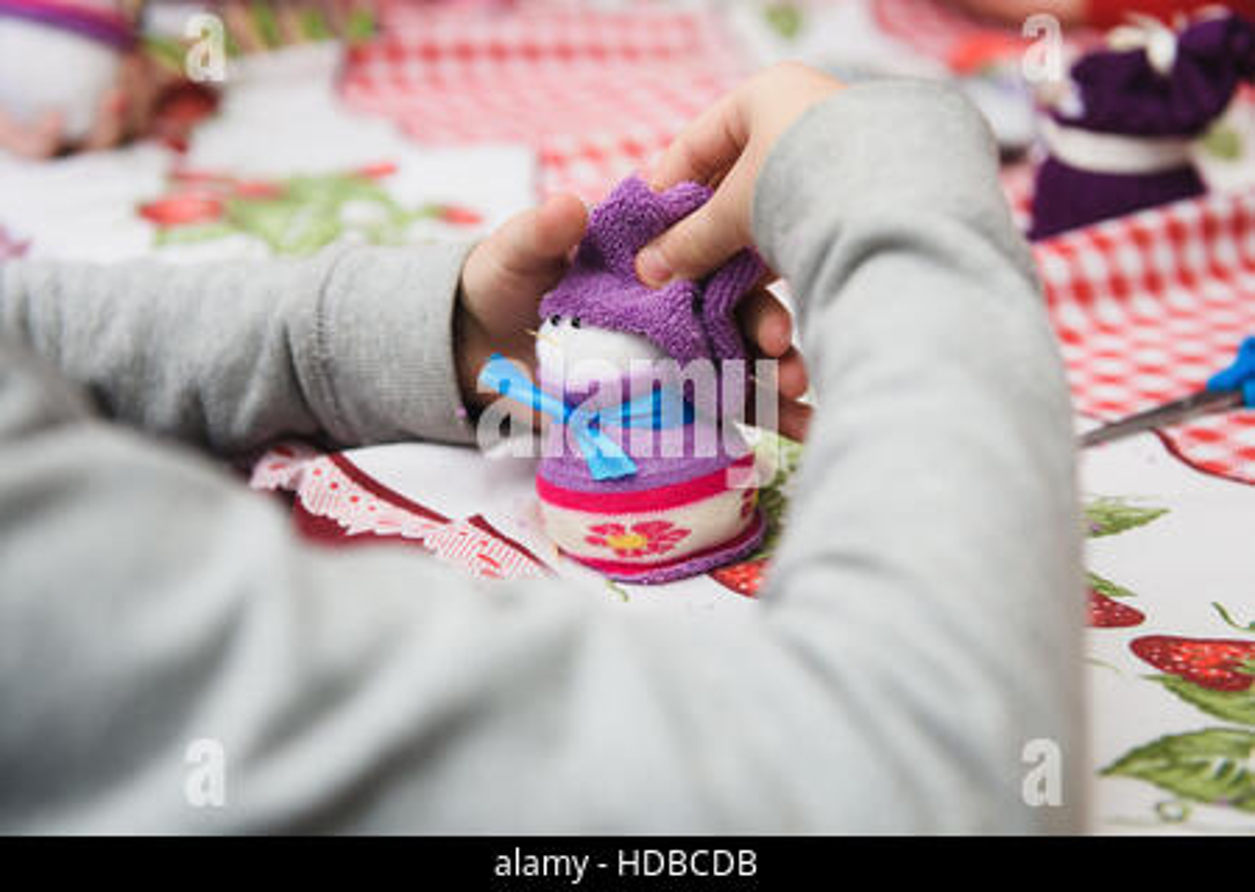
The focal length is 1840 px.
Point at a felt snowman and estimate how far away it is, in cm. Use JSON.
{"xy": [642, 402], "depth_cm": 54.6}
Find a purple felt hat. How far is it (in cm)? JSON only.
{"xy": [640, 302], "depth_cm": 53.5}
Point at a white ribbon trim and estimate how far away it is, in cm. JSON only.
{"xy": [1114, 151], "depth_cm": 89.5}
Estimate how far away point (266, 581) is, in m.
0.37
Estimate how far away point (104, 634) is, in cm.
36.1
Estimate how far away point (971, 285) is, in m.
0.43
